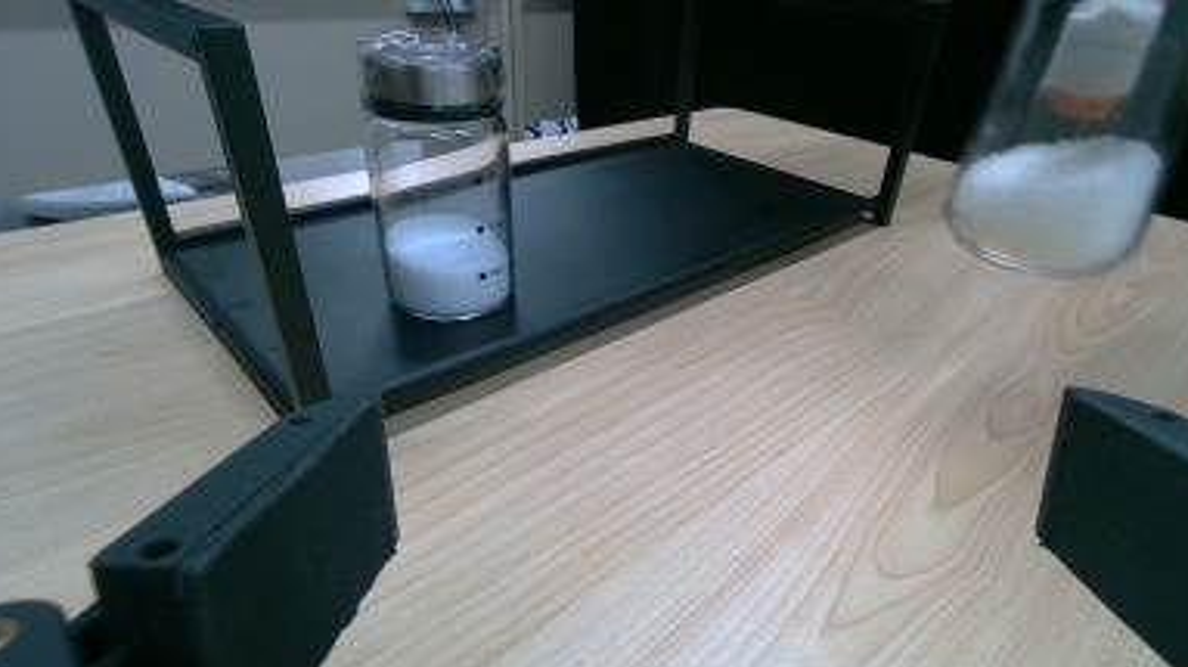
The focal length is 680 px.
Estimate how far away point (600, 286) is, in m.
0.362
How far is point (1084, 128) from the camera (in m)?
0.242
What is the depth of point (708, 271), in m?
0.390
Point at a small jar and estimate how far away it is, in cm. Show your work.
Location: (435, 138)
Endpoints: (430, 38), (448, 317)
Size in the image = √((448 − 430)² + (317 − 38)²) = 280 px
Actual size ≈ 12.0 cm
Distance = focal length × actual size / size in the image = 680 × 12.0 / 280 = 29.1 cm
